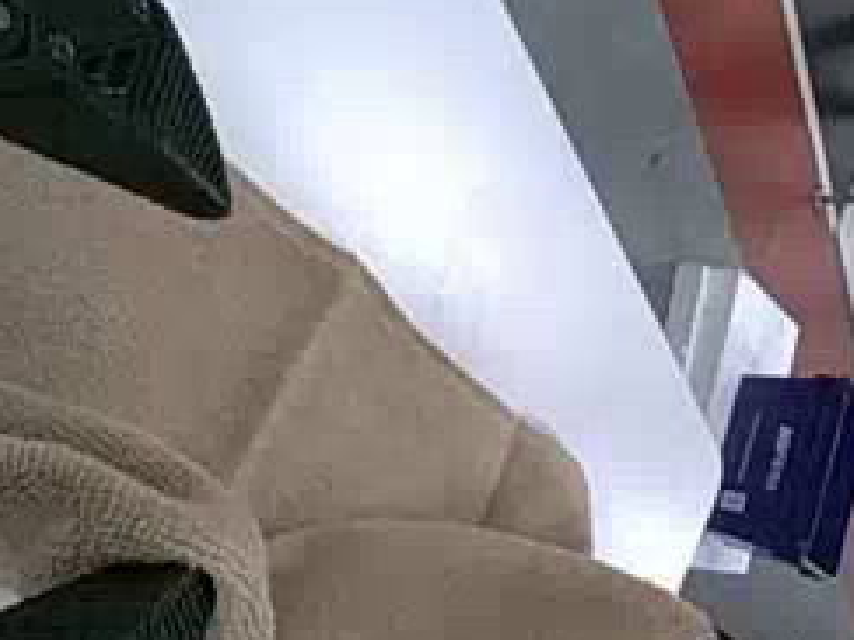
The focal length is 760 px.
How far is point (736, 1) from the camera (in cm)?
250.1
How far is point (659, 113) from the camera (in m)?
2.206
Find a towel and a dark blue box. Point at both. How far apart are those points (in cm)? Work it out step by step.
Towel: pixel (173, 389), depth ≈ 32.2 cm
Dark blue box: pixel (796, 449), depth ≈ 211.0 cm
Gap in the image plane ≈ 95.1 cm
Depth gap = 211.0 − 32.2 = 178.8 cm
Distance = √(gap in the image plane² + depth gap²) = √(95.1² + 178.8²) = 202.5 cm
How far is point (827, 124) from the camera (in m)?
3.297
